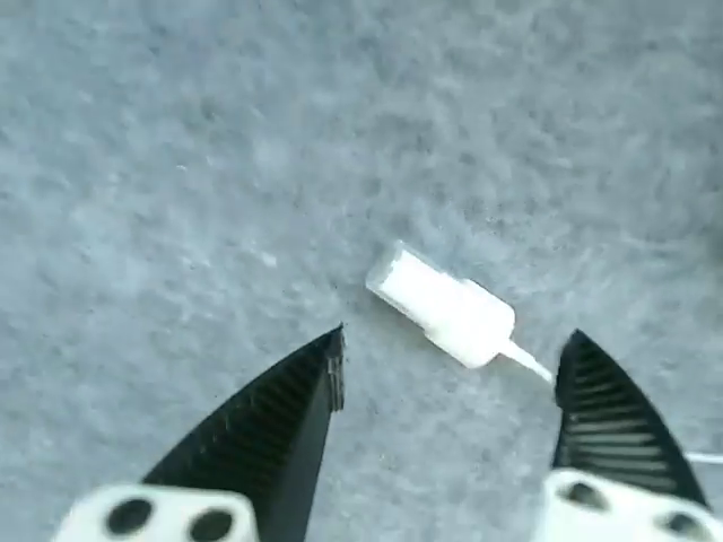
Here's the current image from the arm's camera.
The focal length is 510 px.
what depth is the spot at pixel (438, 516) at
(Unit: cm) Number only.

19.7

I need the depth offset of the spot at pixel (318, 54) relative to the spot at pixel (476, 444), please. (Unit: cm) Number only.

-4.4

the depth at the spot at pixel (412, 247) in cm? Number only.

15.9

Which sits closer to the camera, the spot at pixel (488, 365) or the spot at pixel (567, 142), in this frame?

spot at pixel (567, 142)

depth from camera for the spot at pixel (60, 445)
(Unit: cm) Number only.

19.0

